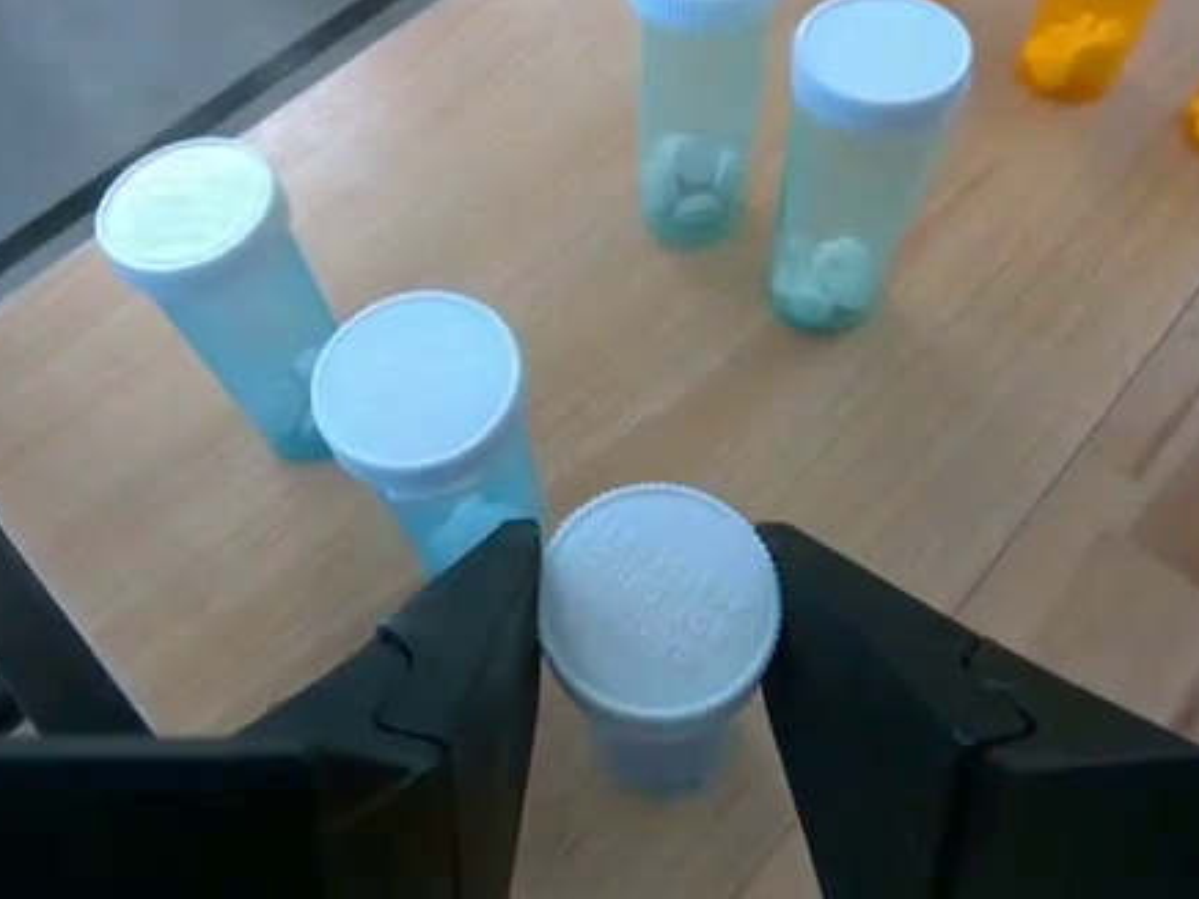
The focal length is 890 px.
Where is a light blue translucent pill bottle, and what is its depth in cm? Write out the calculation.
Location: (884, 45)
Edges: (787, 154), (932, 169)
Span in pixels = √((932 − 787)² + (169 − 154)²) = 146 px
True span ≈ 2.4 cm
Distance from the camera = focal length × true span ÷ span in pixels = 890 × 2.4 ÷ 146 = 14.6 cm
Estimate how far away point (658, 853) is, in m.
0.136
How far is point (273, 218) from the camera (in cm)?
13.0
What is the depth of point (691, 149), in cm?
17.5
